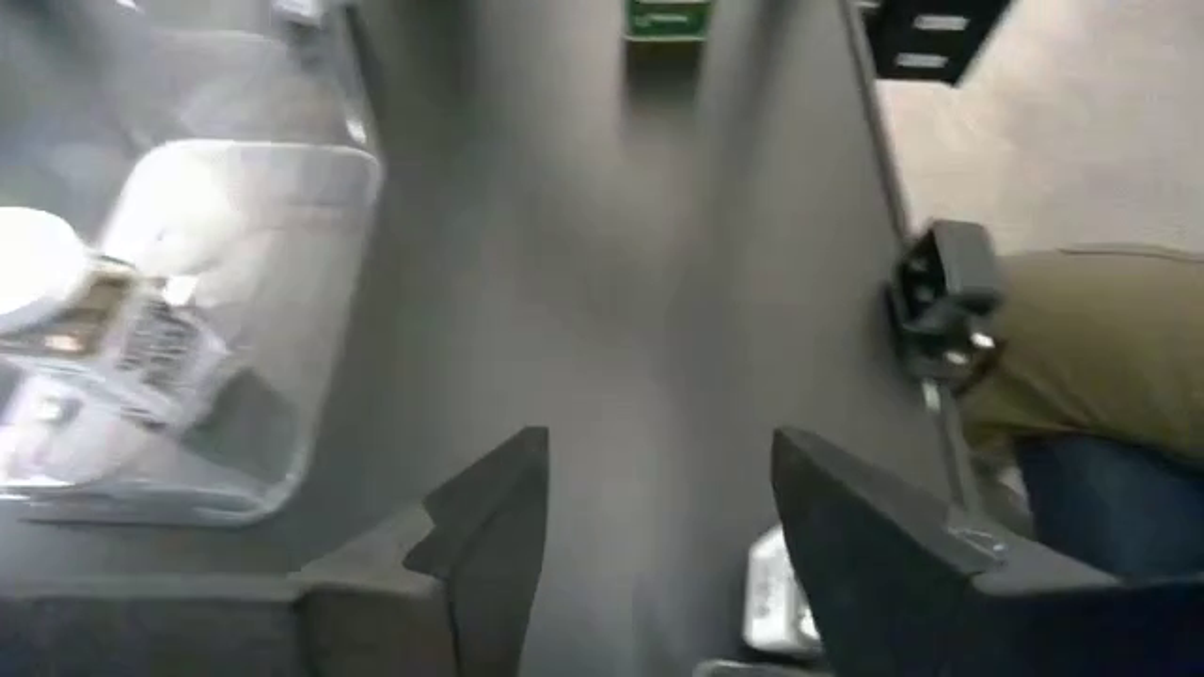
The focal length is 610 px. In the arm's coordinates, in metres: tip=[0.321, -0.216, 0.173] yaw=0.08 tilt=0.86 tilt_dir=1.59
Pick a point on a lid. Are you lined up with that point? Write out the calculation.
Lid: at (44, 252)
Going straight down, the gripper lands at: (604, 585)
Gap right in the picture ≈ -0.199 m
Gap up in the picture ≈ 0.090 m
Picture right, in the arm's axes = (cos(yaw), sin(yaw)) = (cos(0.08), sin(0.08)) = (0.997, 0.080)
Picture up, in the arm's axes = (-sin(yaw), cos(yaw)) = (-0.080, 0.997)
Move = gap right × picture right + gap up × picture up = -0.199 × (0.997, 0.080) + 0.090 × (-0.080, 0.997) = (-0.206, 0.074) m
Goal = tip + move = (0.321, -0.216) + (-0.206, 0.074) = (0.115, -0.142) m
Distance to move = √((-0.206)² + 0.074²) = 0.219 m
Lined up (within 0.02 m)? 0.219 ≥ 0.02, so no
